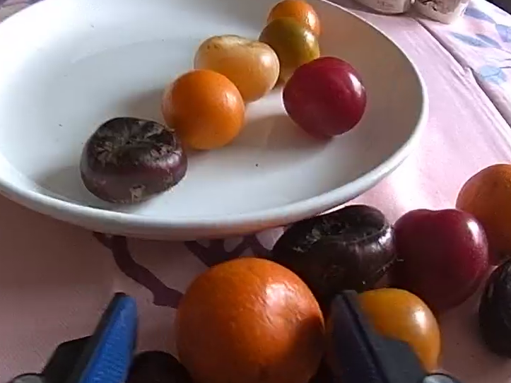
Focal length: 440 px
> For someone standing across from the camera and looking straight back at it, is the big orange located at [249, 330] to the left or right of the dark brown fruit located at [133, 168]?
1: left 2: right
1
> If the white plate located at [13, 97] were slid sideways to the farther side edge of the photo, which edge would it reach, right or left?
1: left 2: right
2
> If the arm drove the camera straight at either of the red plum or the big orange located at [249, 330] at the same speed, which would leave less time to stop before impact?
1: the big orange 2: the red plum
1
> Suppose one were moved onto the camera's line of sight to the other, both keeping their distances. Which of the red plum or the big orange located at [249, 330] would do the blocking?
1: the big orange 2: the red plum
1
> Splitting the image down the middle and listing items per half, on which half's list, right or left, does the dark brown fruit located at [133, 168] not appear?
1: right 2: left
1
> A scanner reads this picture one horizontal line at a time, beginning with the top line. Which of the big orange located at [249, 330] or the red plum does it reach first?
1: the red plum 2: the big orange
1
